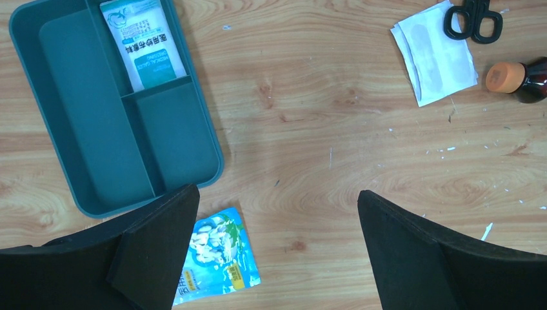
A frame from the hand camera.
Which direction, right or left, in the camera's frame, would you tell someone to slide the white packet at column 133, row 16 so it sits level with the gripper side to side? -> right
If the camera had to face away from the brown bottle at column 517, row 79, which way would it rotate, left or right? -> left
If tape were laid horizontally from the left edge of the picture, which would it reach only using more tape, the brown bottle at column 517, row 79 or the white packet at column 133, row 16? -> the brown bottle
